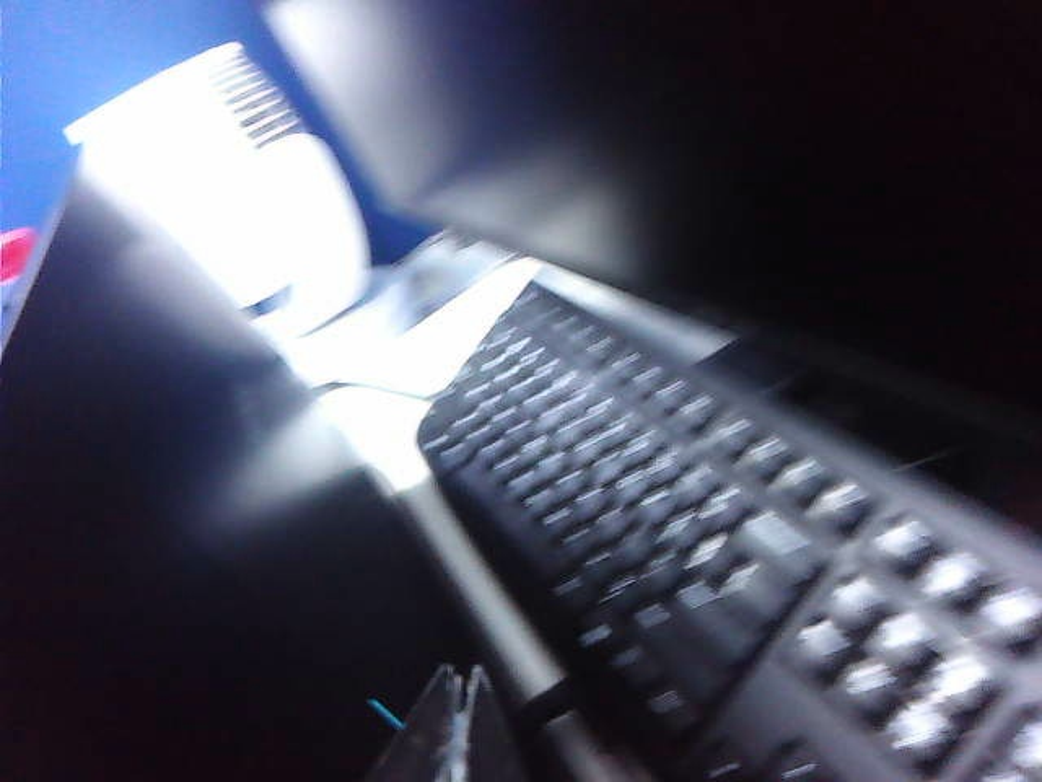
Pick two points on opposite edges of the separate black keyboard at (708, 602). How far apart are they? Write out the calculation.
Real span ≈ 13.8 cm
Edges: (642, 732), (802, 422)
Span in pixels = √((802 − 642)² + (732 − 422)²) = 349 px
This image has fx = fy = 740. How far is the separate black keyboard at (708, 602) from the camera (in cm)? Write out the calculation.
Depth = focal length × real span ÷ span in pixels = 740 × 13.8 ÷ 349 = 29.3 cm
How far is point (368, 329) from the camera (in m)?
0.686
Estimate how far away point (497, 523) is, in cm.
39.9
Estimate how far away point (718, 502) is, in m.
0.315
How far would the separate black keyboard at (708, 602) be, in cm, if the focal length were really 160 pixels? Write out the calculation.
Depth = focal length × real span ÷ span in pixels = 160 × 13.8 ÷ 349 = 6.3 cm
